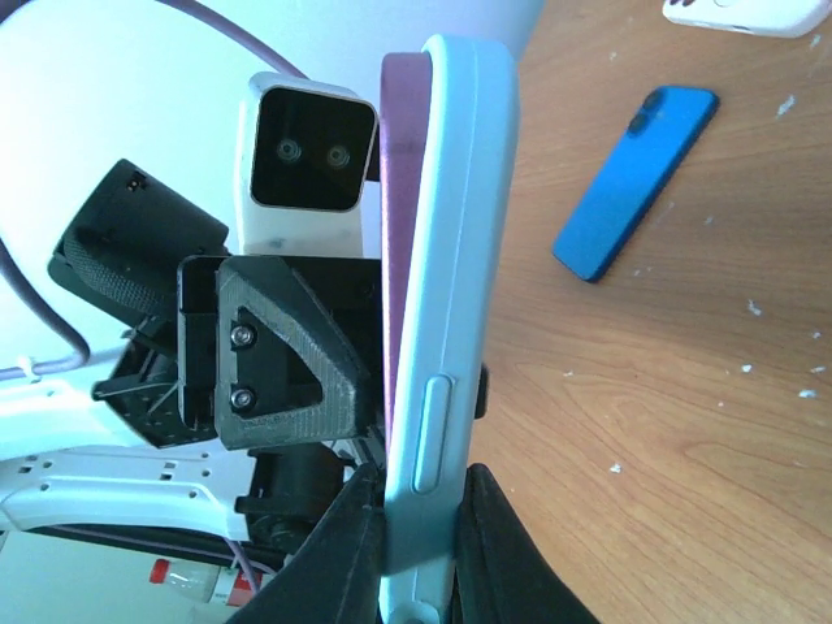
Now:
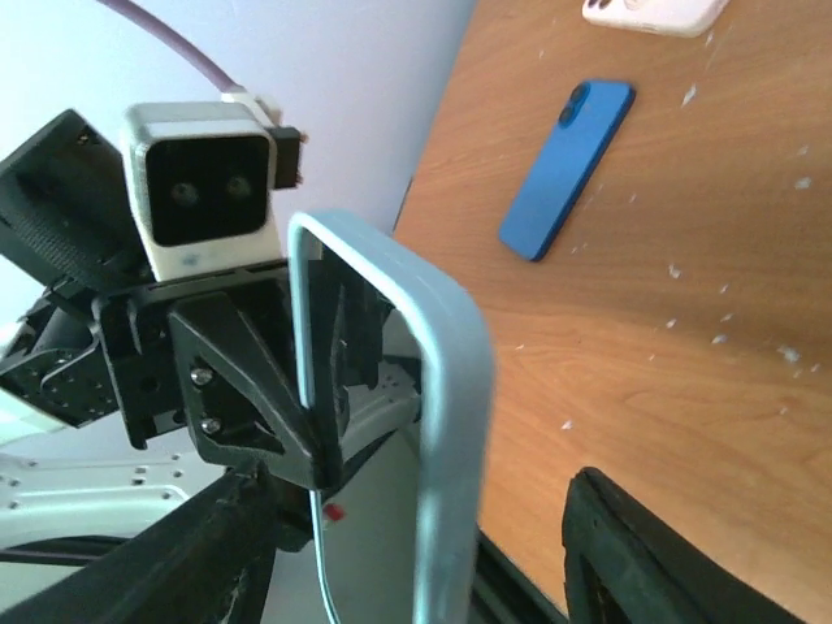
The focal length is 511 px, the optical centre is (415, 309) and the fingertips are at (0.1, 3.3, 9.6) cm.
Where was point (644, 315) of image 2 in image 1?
[714, 354]
